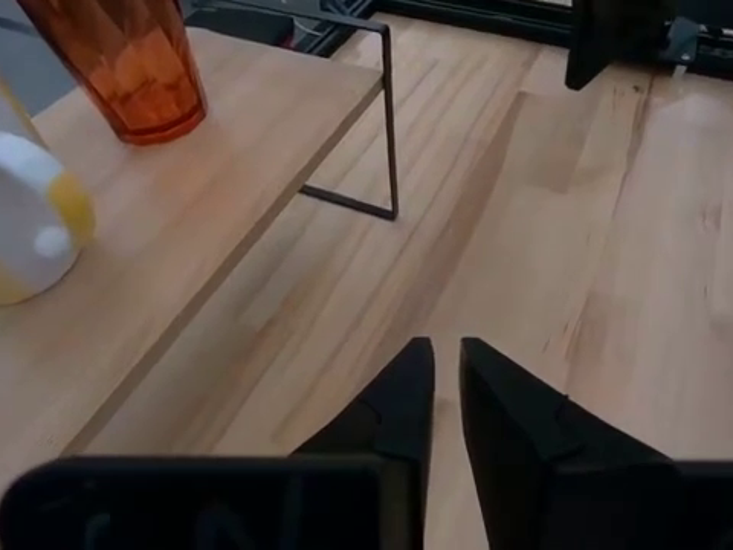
Taking depth into account, what's the distance between the spot at (208,81) and the spot at (457,315)? Roughly is fine.

About 252 millimetres

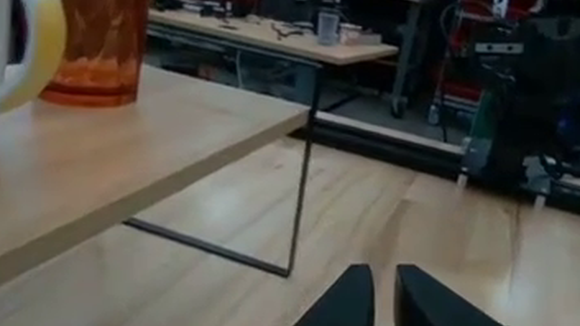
Taking depth into account, what's the distance between the spot at (15,312) and the spot at (498,196)? Roughly is fine.

About 584 millimetres

